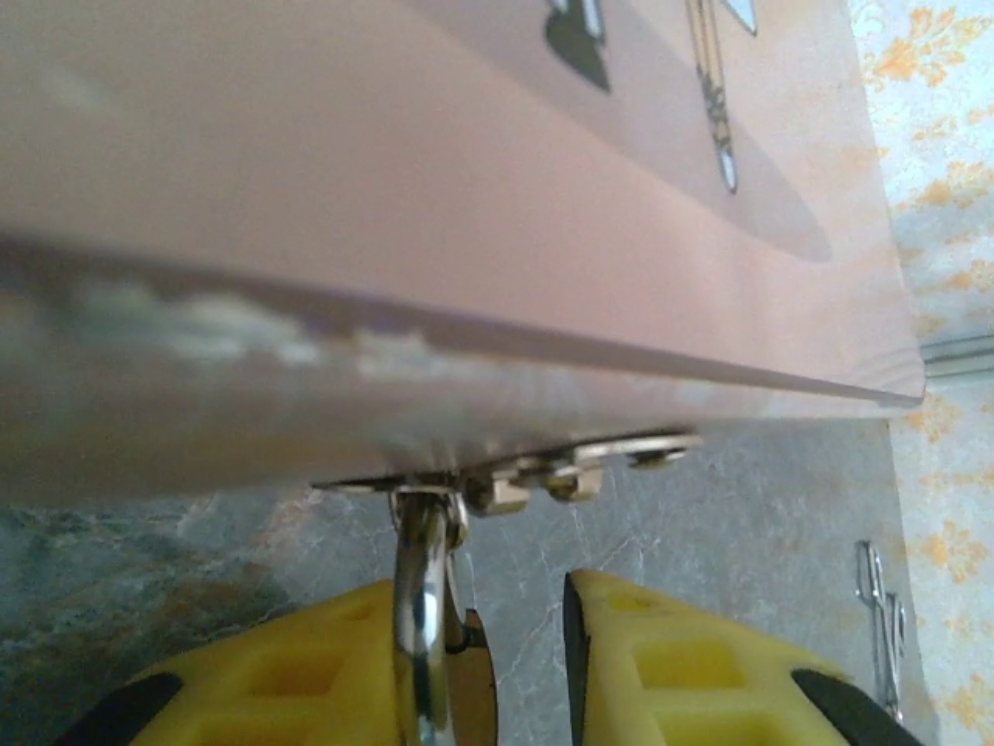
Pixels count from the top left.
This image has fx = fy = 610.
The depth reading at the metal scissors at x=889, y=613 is 48 cm.
